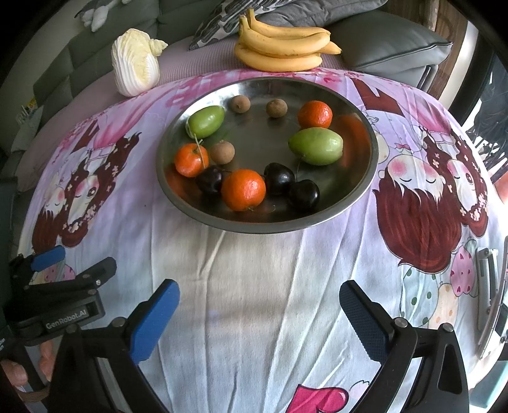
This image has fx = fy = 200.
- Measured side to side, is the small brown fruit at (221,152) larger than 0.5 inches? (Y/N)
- Y
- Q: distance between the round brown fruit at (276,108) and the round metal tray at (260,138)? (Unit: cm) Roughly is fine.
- 5 centimetres
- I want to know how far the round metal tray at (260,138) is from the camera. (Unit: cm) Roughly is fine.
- 22 centimetres
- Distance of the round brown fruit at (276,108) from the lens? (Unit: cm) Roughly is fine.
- 22 centimetres
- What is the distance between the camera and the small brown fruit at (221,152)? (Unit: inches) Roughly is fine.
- 7 inches
